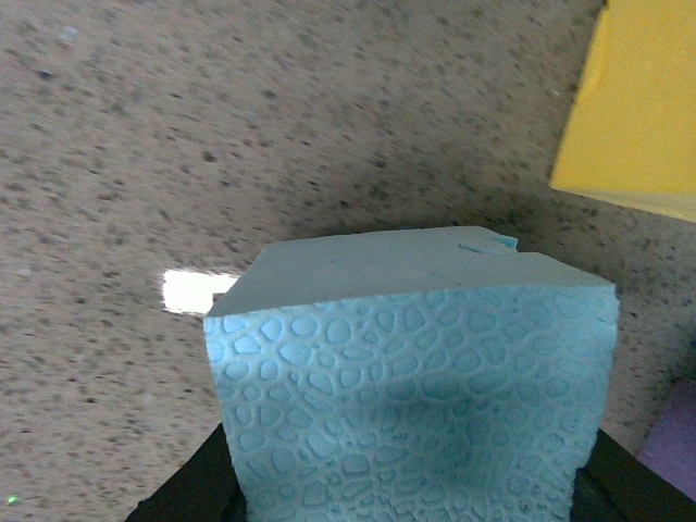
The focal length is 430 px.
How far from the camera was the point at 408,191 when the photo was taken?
0.12m

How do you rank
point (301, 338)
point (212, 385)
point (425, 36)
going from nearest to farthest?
point (301, 338) < point (425, 36) < point (212, 385)

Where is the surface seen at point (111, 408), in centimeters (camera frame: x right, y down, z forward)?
(-7.4, 4.5, 13.5)

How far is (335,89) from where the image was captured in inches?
4.52

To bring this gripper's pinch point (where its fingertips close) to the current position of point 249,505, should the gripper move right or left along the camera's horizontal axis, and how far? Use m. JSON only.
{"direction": "left", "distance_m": 0.022}

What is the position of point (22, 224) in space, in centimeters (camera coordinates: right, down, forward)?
(-9.4, -1.2, 12.3)

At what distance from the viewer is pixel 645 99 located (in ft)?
0.27

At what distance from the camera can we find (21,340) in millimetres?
130

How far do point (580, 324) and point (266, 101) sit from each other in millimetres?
93

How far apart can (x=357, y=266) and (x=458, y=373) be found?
0.03 m

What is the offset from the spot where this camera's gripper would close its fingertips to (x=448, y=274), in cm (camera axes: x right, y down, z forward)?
(0.8, -2.1, -3.3)

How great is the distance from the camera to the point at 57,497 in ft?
0.46

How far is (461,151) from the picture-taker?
11.8 centimetres

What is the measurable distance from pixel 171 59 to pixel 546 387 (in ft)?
0.38

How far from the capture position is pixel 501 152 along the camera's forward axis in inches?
4.65

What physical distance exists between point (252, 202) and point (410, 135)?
0.155 ft

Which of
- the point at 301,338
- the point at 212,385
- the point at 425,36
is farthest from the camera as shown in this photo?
the point at 212,385

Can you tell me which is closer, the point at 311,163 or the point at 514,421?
the point at 514,421

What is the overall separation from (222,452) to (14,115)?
0.367 feet

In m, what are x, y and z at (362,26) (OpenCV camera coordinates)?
(0.004, -0.062, 0.112)

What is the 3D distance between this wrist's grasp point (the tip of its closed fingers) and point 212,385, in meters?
0.06

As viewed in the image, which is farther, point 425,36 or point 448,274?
point 425,36

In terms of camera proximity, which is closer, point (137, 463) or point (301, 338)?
point (301, 338)

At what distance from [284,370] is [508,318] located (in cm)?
3.2

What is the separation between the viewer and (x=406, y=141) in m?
0.12

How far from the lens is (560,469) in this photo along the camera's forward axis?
66 millimetres

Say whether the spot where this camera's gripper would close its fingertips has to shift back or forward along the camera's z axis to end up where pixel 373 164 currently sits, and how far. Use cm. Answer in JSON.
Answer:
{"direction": "forward", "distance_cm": 1.8}
